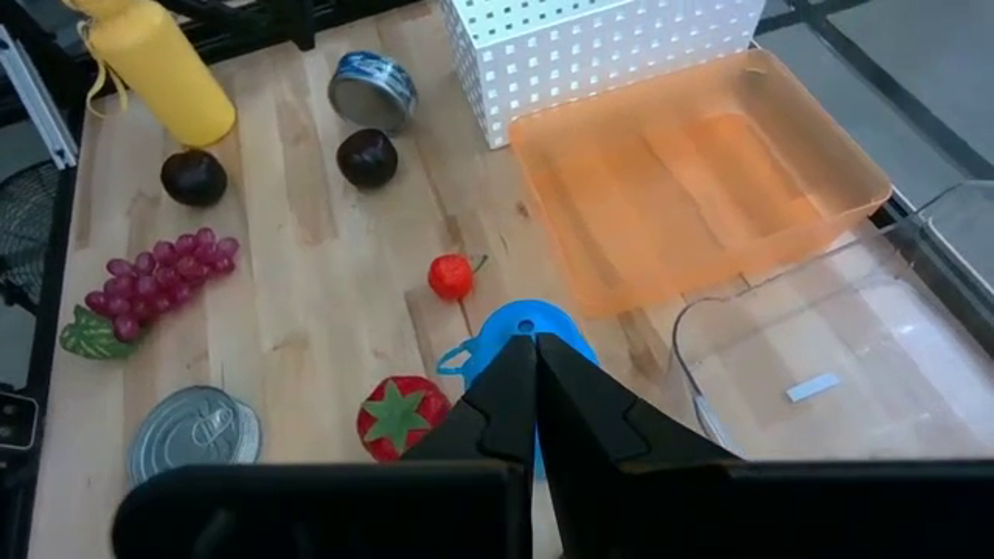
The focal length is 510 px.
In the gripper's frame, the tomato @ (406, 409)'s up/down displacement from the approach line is 0.145 metres down.
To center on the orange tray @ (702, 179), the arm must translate right.
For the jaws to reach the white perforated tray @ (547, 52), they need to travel 0.034 metres right, 0.084 metres up and 0.379 metres forward.
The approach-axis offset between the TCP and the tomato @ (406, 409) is 0.187 metres.
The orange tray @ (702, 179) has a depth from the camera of 0.473 metres.
